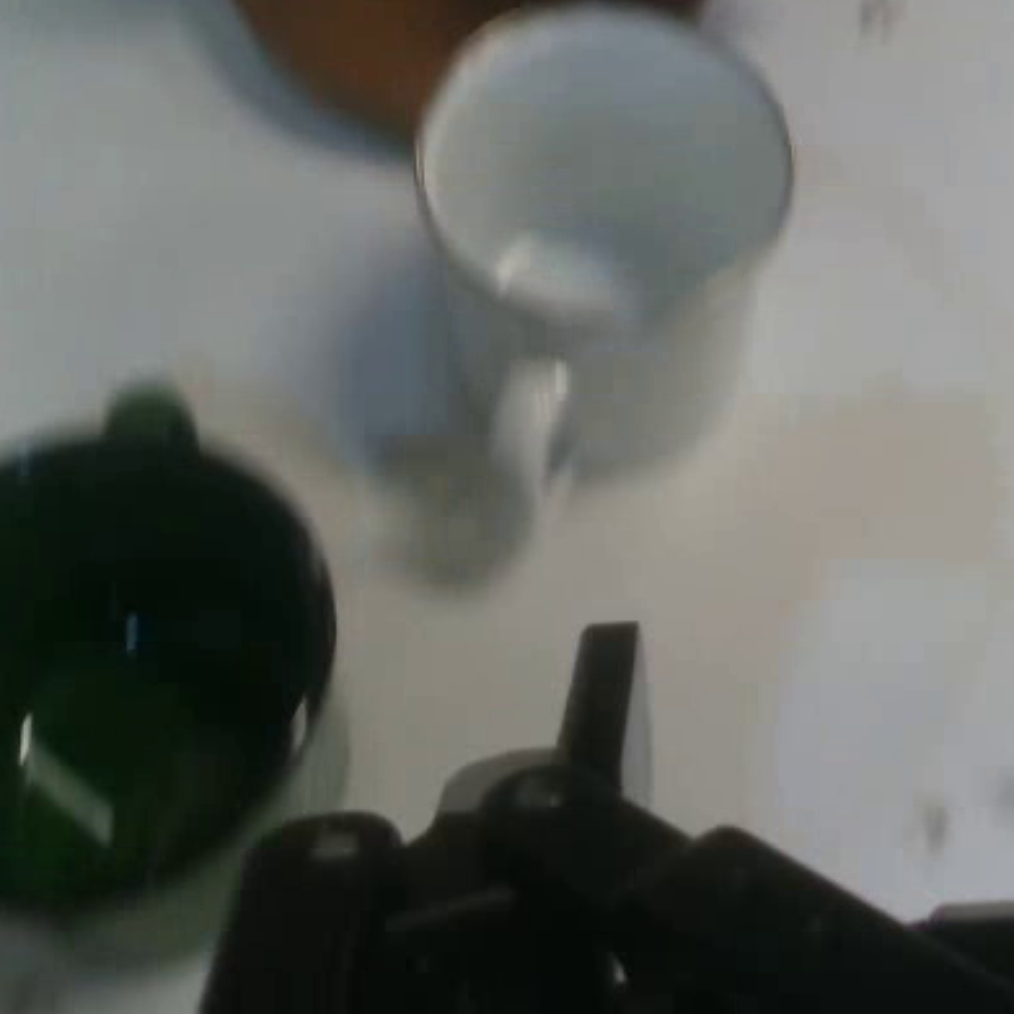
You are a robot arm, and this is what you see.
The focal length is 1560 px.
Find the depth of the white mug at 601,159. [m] 0.393
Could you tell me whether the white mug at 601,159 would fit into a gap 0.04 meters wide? no
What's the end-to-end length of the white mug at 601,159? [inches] 4.4
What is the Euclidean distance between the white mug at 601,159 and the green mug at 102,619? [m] 0.160
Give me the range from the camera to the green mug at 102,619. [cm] 35.3
